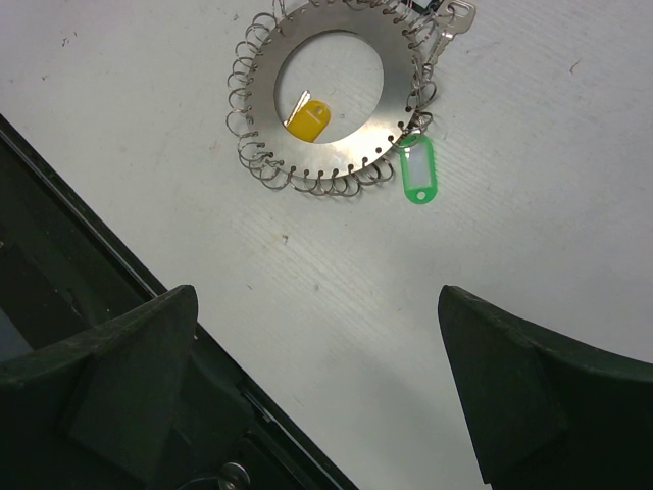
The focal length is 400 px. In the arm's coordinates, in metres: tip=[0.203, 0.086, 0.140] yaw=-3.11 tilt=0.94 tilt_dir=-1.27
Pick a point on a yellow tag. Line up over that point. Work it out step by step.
Yellow tag: at (311, 117)
Going straight down, the gripper lands at: (388, 275)
Offset right in the image ≈ -0.057 m
Offset up in the image ≈ 0.117 m
Image right, in the arm's axes = (cos(yaw), sin(yaw)) = (cos(-3.11), sin(-3.11)) = (-1.000, -0.032)
Image up, in the arm's axes = (-sin(yaw), cos(yaw)) = (0.032, -1.000)
Move = offset right × image right + offset up × image up = -0.057 × (-1.000, -0.032) + 0.117 × (0.032, -1.000) = (0.061, -0.115) m
New position = tip + move = (0.203, 0.086) + (0.061, -0.115) = (0.264, -0.029) m
Length of the move = √(0.061² + (-0.115)²) = 0.130 m
Lined up before moving (within 0.02 m)? 0.130 ≥ 0.02, so no
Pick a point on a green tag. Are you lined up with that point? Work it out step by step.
Green tag: at (418, 160)
Going straight down, the gripper lands at: (388, 275)
Offset right in the image ≈ 0.022 m
Offset up in the image ≈ 0.079 m
Image right, in the arm's axes = (cos(yaw), sin(yaw)) = (cos(-3.11), sin(-3.11)) = (-1.000, -0.032)
Image up, in the arm's axes = (-sin(yaw), cos(yaw)) = (0.032, -1.000)
Move = offset right × image right + offset up × image up = 0.022 × (-1.000, -0.032) + 0.079 × (0.032, -1.000) = (-0.019, -0.080) m
New position = tip + move = (0.203, 0.086) + (-0.019, -0.080) = (0.184, 0.006) m
Length of the move = √((-0.019)² + (-0.080)²) = 0.082 m
Lined up (within 0.02 m)? 0.082 ≥ 0.02, so no
